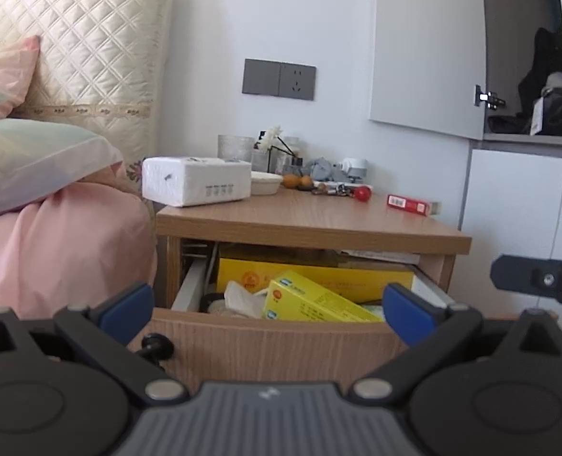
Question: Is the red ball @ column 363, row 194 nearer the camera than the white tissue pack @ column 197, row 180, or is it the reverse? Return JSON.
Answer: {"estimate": "white tissue pack"}

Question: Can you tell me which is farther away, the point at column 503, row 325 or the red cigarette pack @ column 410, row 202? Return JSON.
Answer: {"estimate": "red cigarette pack @ column 410, row 202"}

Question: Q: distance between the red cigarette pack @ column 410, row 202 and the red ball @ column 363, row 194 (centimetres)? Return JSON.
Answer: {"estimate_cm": 9.8}

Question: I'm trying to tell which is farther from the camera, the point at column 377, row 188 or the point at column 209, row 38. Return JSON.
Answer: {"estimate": "point at column 377, row 188"}

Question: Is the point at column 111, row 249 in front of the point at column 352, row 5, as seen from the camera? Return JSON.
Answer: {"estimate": true}

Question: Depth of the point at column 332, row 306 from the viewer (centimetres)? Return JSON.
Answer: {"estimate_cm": 35.8}

